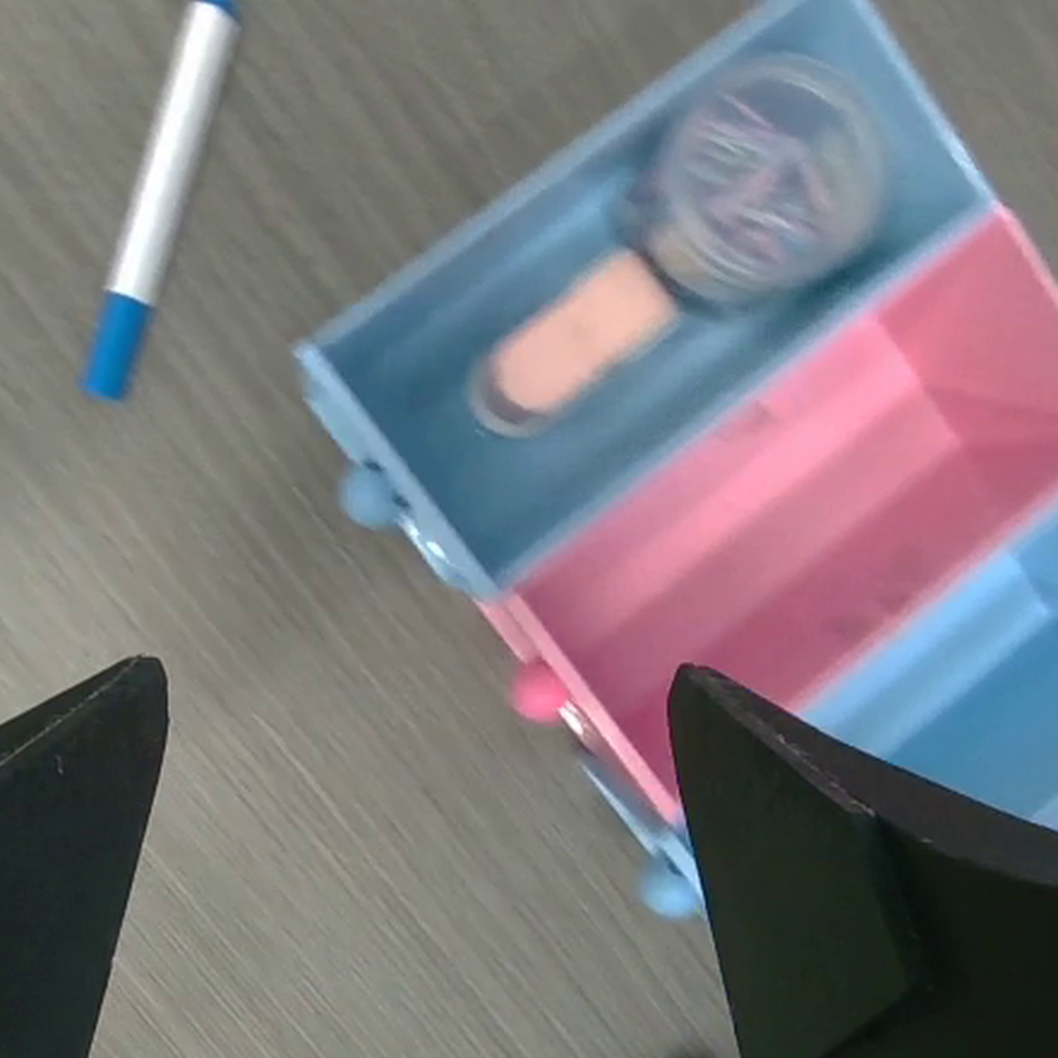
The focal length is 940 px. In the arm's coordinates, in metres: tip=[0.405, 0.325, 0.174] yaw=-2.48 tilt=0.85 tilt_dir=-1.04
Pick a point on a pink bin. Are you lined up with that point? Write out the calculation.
Pink bin: at (860, 478)
Going straight down, the gripper lands at: (349, 611)
Gap right in the image ~ 0.170 m
Gap up in the image ~ 0.045 m
Image right, in the arm's axes = (cos(yaw), sin(yaw)) = (cos(-2.48), sin(-2.48)) = (-0.789, -0.614)
Image up, in the arm's axes = (-sin(yaw), cos(yaw)) = (0.614, -0.789)
Move = gap right * image right + gap up * image up = 0.170 * (-0.789, -0.614) + 0.045 * (0.614, -0.789) = (-0.107, -0.140) m
New position = tip + move = (0.405, 0.325) + (-0.107, -0.140) = (0.298, 0.185) m
Length of the move = sqrt((-0.107)**2 + (-0.140)**2) = 0.176 m
Lined up (within 0.02 m)? 0.176 >= 0.02, so no
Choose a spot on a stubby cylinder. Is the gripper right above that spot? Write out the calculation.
Stubby cylinder: at (752, 154)
Going straight down, the gripper lands at: (349, 611)
Gap right in the image ~ 0.105 m
Gap up in the image ~ 0.130 m
Image right, in the arm's axes = (cos(yaw), sin(yaw)) = (cos(-2.48), sin(-2.48)) = (-0.789, -0.614)
Image up, in the arm's axes = (-sin(yaw), cos(yaw)) = (0.614, -0.789)
Move = gap right * image right + gap up * image up = 0.105 * (-0.789, -0.614) + 0.130 * (0.614, -0.789) = (-0.003, -0.167) m
New position = tip + move = (0.405, 0.325) + (-0.003, -0.167) = (0.402, 0.158) m
Length of the move = sqrt((-0.003)**2 + (-0.167)**2) = 0.167 m
Lined up (within 0.02 m)? 0.167 >= 0.02, so no
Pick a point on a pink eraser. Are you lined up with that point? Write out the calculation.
Pink eraser: at (584, 346)
Going straight down, the gripper lands at: (349, 611)
Gap right in the image ~ 0.060 m
Gap up in the image ~ 0.076 m
Image right, in the arm's axes = (cos(yaw), sin(yaw)) = (cos(-2.48), sin(-2.48)) = (-0.789, -0.614)
Image up, in the arm's axes = (-sin(yaw), cos(yaw)) = (0.614, -0.789)
Move = gap right * image right + gap up * image up = 0.060 * (-0.789, -0.614) + 0.076 * (0.614, -0.789) = (-0.001, -0.097) m
New position = tip + move = (0.405, 0.325) + (-0.001, -0.097) = (0.404, 0.228) m
Length of the move = sqrt((-0.001)**2 + (-0.097)**2) = 0.097 m
Lined up (within 0.02 m)? 0.097 >= 0.02, so no
